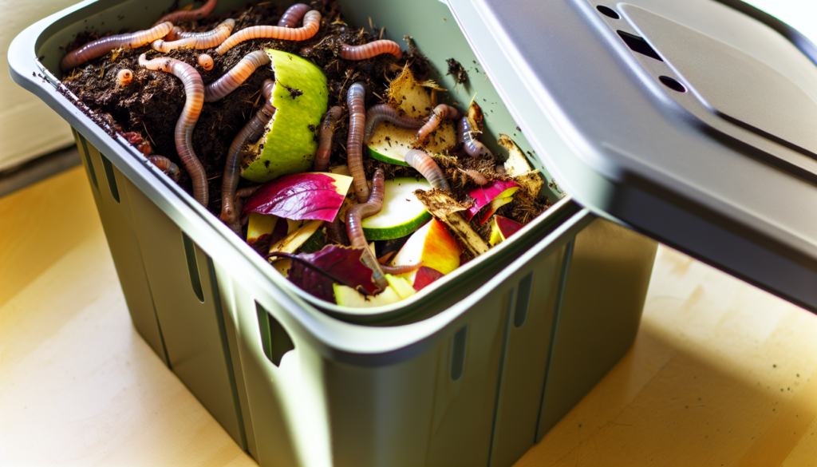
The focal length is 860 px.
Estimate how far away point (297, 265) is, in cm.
38.5
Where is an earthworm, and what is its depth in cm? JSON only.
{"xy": [235, 161], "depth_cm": 47.8}
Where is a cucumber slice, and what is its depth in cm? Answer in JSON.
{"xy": [406, 140], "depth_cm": 51.6}
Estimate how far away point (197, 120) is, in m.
0.475
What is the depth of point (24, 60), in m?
0.442
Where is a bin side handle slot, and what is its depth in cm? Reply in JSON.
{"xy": [193, 267], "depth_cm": 40.7}
